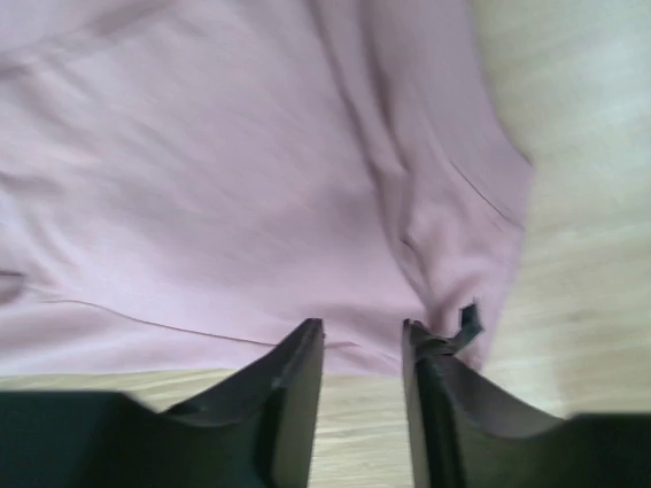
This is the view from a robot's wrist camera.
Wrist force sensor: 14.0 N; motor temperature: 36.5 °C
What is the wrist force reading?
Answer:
The wrist force reading is 14.0 N.
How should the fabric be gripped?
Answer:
Pinch an edge gently.
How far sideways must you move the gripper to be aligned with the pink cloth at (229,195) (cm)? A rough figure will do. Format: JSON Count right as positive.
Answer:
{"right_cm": -6}
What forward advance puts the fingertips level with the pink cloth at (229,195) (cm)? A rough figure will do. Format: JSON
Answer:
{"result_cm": 8}
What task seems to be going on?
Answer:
The robot seems to be handling a piece of fabric, perhaps to fold or straighten it.
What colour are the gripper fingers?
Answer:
The gripper fingers are dark grey or black.
